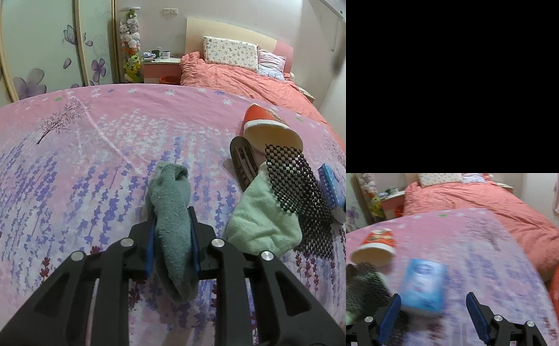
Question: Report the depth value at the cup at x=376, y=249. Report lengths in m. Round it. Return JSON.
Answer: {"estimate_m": 0.16}

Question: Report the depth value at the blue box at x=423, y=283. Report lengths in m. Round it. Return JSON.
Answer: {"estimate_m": 0.13}

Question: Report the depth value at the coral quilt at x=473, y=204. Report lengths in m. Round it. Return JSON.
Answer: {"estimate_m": 1.03}

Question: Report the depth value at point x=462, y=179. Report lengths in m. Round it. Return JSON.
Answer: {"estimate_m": 1.64}

